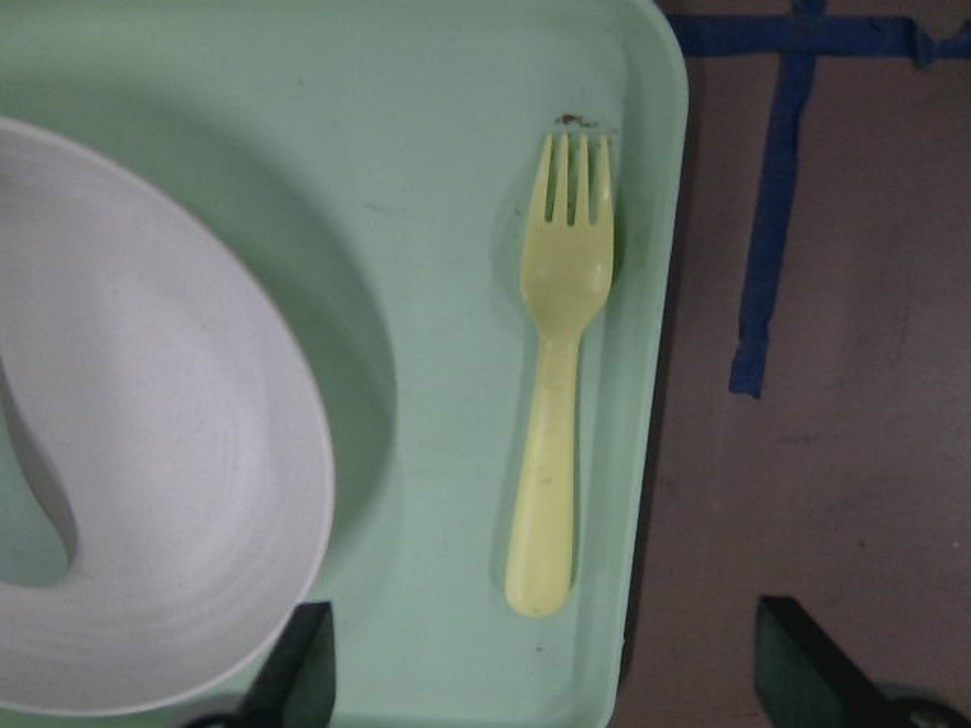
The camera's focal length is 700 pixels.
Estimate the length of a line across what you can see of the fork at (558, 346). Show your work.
Actual size ~ 15.7 cm
Edges: (532, 614), (580, 137)
Size in the image = sqrt((580 - 532)**2 + (614 - 137)**2) = 479 px
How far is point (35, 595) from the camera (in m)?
0.25
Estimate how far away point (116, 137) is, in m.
0.20
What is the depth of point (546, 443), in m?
0.22
